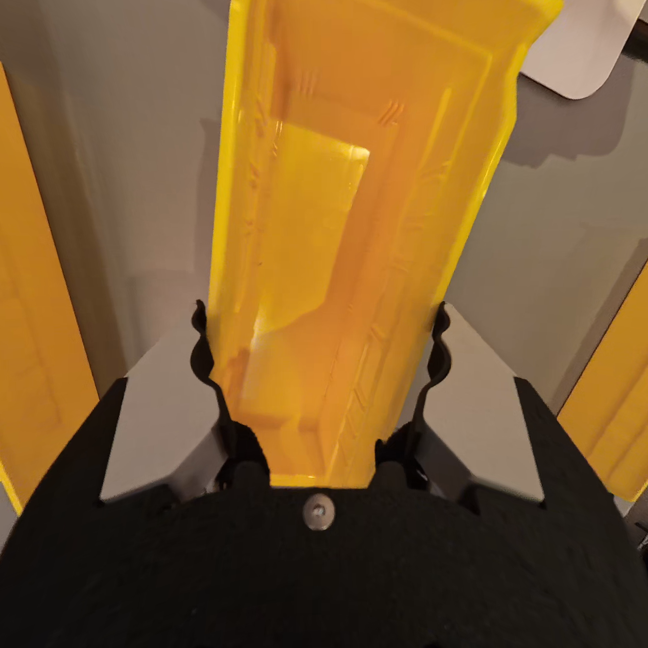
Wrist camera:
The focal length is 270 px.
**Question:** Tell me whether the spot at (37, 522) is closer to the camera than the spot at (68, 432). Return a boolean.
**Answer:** True

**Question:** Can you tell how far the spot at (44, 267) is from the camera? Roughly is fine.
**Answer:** About 19 centimetres from the camera.

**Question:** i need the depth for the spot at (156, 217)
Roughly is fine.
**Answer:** That's 21 centimetres.

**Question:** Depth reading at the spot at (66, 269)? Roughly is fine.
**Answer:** I'd say 21 centimetres.

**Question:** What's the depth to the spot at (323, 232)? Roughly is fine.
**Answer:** I'd estimate 20 centimetres.

